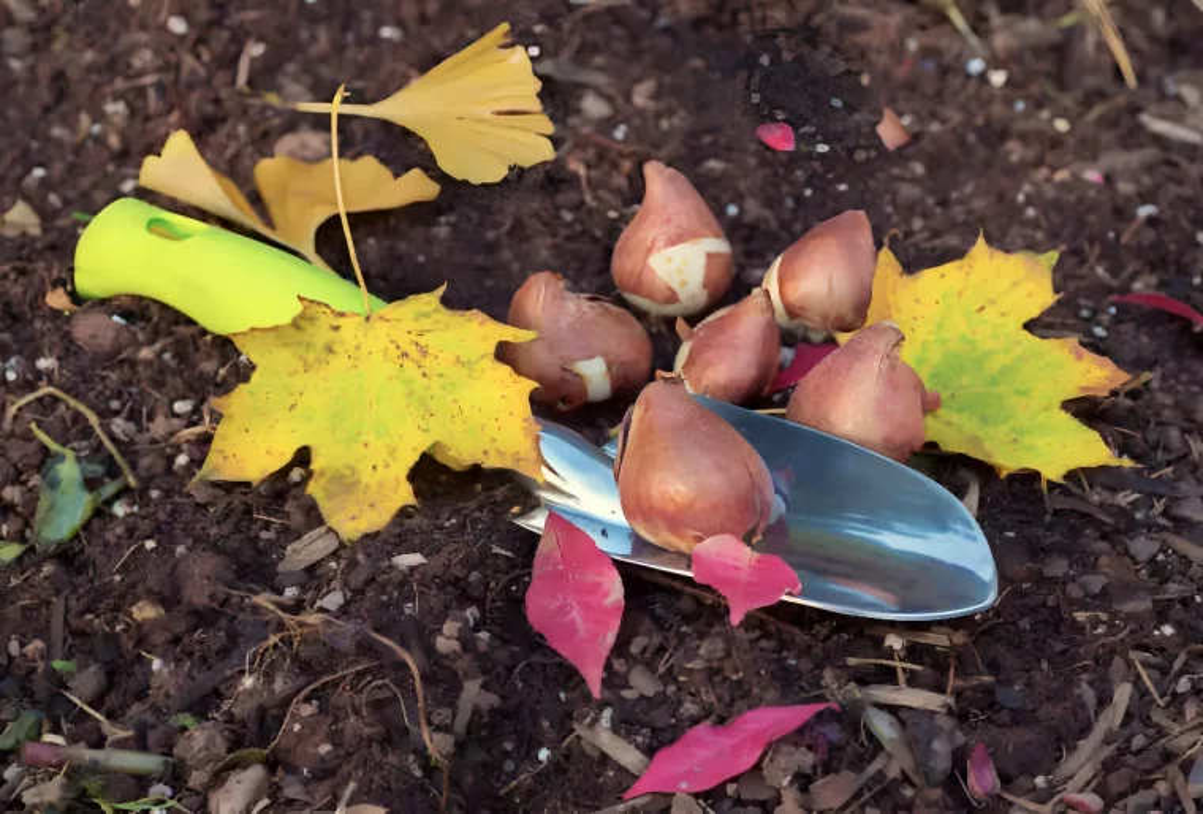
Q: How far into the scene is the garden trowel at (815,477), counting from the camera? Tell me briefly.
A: Roughly 54 centimetres from the viewpoint.
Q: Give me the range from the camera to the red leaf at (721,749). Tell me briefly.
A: The depth is 49 centimetres.
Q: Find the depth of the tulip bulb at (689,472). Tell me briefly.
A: About 51 centimetres from the camera.
